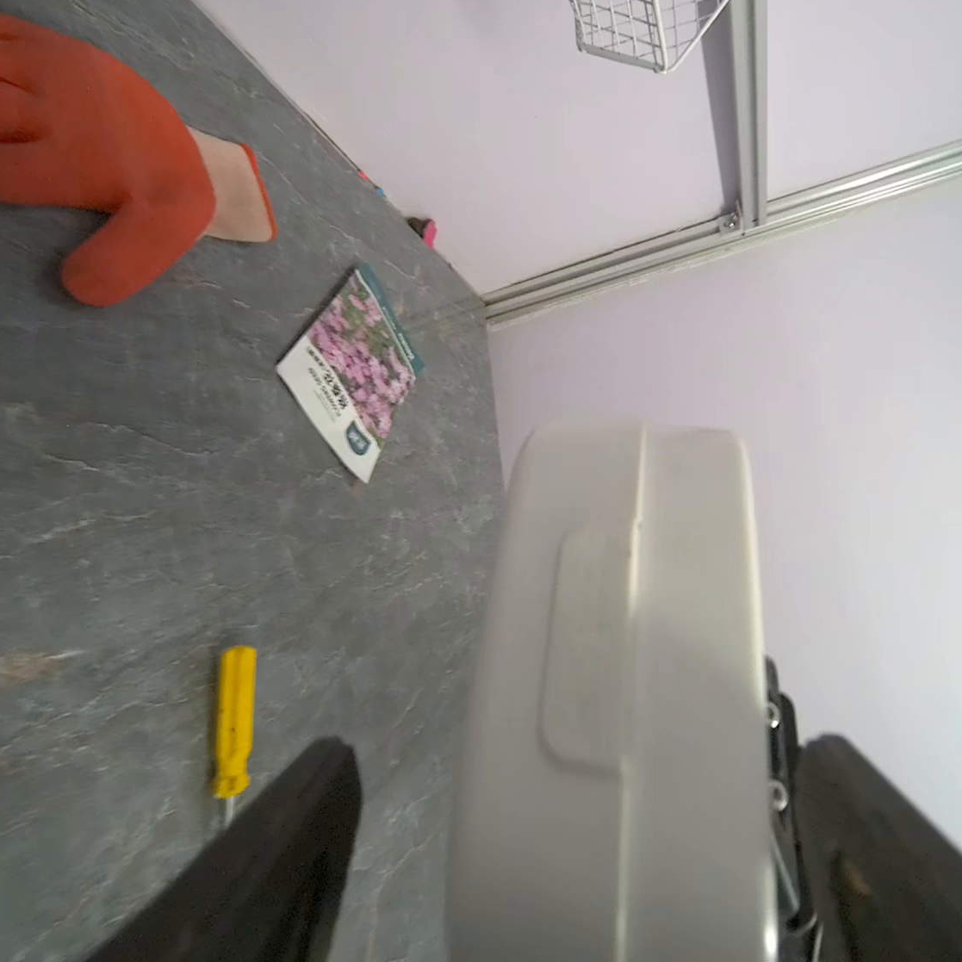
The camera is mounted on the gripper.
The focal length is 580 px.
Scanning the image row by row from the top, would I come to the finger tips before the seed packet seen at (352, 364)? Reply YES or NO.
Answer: NO.
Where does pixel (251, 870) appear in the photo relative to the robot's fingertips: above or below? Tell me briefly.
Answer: Pixel (251, 870) appears below the robot's fingertips in the photo.
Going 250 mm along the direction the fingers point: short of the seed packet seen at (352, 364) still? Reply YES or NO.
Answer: YES
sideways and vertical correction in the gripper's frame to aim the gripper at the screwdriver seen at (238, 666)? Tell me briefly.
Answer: It's 178 mm left and 155 mm down.
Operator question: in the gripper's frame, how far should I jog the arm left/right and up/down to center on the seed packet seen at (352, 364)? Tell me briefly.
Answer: Shift 180 mm left and 78 mm down.
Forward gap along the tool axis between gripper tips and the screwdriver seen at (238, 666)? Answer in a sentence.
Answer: The gripper's remaining advance to be level with the screwdriver seen at (238, 666) is 165 mm.
